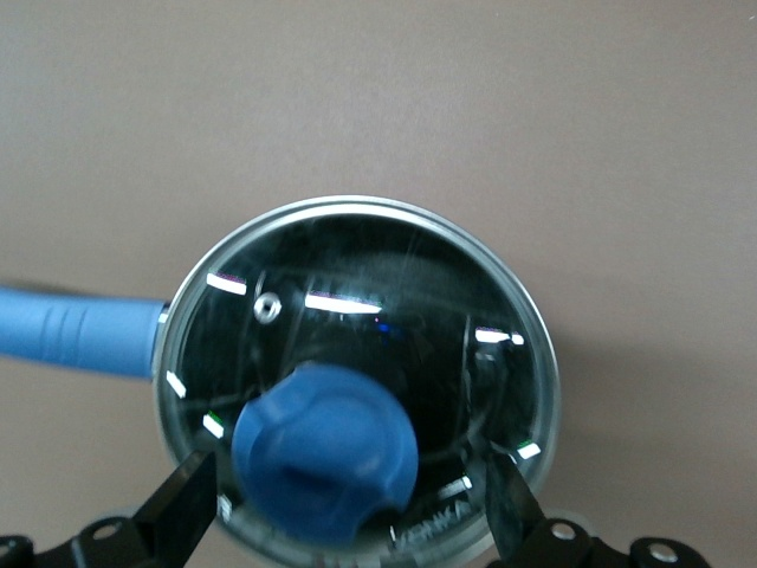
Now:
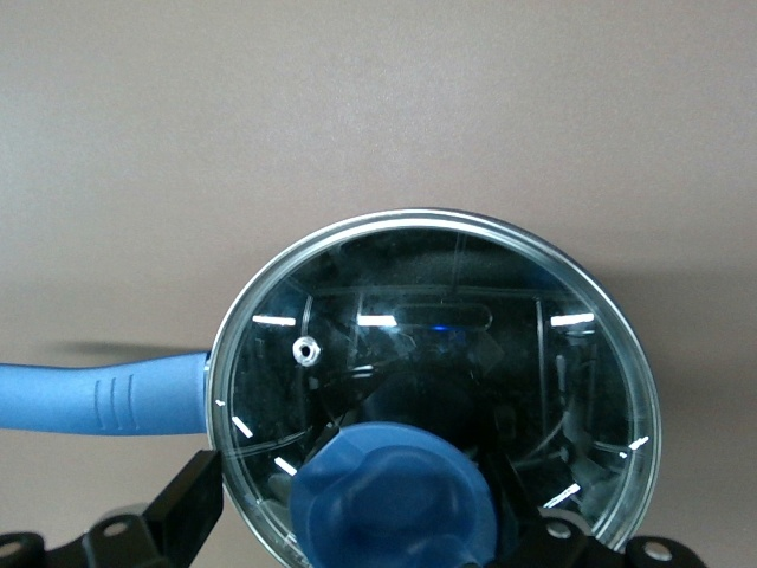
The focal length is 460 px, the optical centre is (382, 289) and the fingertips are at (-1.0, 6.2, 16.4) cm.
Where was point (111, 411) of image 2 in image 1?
[57, 341]
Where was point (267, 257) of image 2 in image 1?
[242, 222]
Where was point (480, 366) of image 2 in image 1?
[411, 363]
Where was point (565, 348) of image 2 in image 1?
[483, 363]
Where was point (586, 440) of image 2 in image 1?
[483, 444]
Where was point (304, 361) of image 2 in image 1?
[262, 318]
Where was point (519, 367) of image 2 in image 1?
[444, 371]
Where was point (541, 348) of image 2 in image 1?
[464, 359]
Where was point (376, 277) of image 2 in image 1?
[334, 263]
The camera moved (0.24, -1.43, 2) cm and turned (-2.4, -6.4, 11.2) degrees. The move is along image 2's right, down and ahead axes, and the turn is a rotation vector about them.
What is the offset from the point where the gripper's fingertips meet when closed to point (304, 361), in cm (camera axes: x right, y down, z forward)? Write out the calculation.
Same point in image 1: (262, 318)
Lens distortion: small
Corrected for the turn = (262, 318) rotated by (2.4, 6.4, -11.2) degrees = (321, 316)
Disparity in y = 316 − 361 = -45 px
Pixels from centre = 316 − 289 = 27 px
Depth = (focal length × move down − pixels from centre × move ahead) / disparity = (460 × (-1.43) − 27 × 2) / (-45) = (-657.8 − 54) / (-45) = -711.8 / (-45) = 15.8 cm
Right of the camera = (x − centre x) × depth / focal length = (304 − 382) × 15.8 / 460 = -2.7 cm
Down from the camera = (y − centre y) × depth / focal length = (361 − 289) × 15.8 / 460 = 2.5 cm
Offset = (right, down, depth) − fingertips = (-2.7, 2.5, 15.8) − (-1.0, 6.2, 16.4) = (-1.7, -3.7, -0.6) cm
Is that point where the fingertips would close? no
